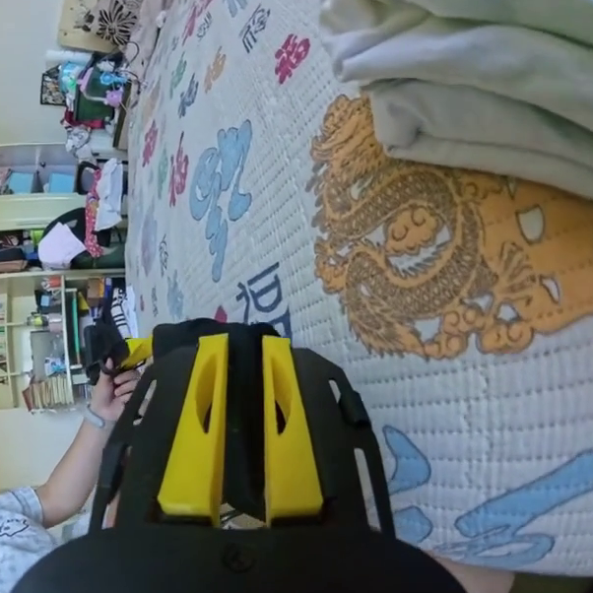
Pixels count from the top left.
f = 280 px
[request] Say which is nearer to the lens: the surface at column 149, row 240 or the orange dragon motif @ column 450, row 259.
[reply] The orange dragon motif @ column 450, row 259.
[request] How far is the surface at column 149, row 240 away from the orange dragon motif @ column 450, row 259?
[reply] ~54.6 centimeters.
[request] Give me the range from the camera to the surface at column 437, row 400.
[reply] ~9.9 centimeters.
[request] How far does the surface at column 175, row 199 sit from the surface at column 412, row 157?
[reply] ~34.3 centimeters.
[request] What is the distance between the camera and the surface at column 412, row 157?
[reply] ~10.3 centimeters.
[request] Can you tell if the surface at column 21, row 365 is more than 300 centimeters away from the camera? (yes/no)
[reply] No.
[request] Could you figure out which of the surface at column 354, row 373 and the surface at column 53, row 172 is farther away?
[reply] The surface at column 53, row 172.
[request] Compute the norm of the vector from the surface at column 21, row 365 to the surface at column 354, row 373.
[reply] ~275.9 centimeters.
